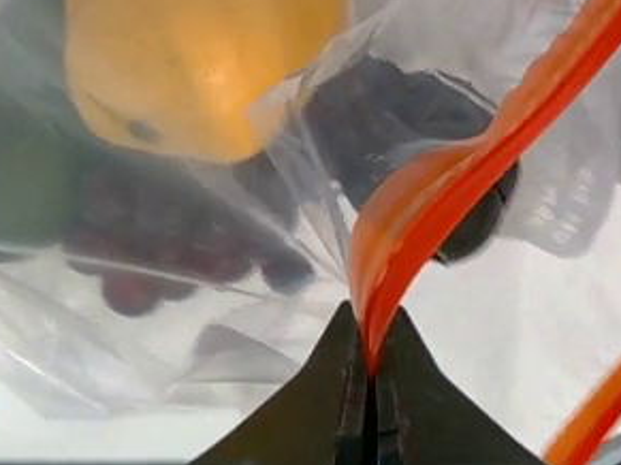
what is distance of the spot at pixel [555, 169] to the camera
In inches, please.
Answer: 14.8 inches
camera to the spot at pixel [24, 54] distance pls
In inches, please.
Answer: 12.3 inches
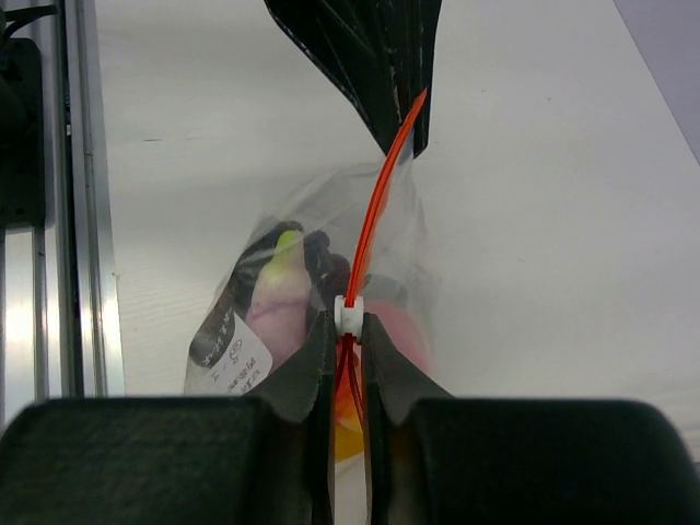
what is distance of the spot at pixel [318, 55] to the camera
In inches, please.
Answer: 6.3 inches
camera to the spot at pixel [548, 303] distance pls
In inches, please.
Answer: 17.4 inches
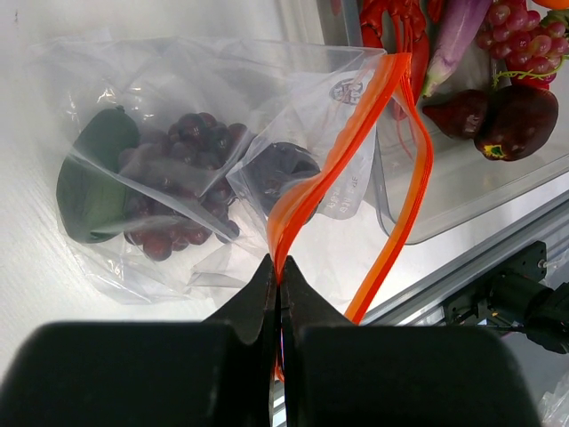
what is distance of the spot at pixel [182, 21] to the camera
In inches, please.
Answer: 10.9 inches
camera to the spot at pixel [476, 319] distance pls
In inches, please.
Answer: 20.1 inches
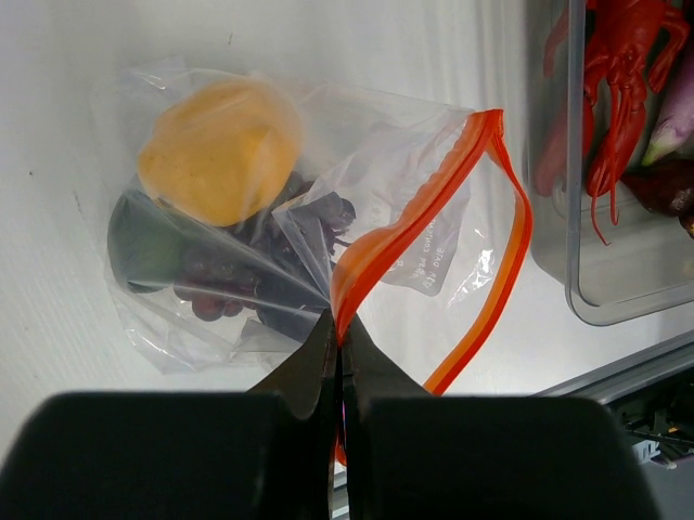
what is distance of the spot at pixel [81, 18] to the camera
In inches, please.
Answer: 10.4 inches
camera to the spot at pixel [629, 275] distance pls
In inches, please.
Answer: 14.9 inches
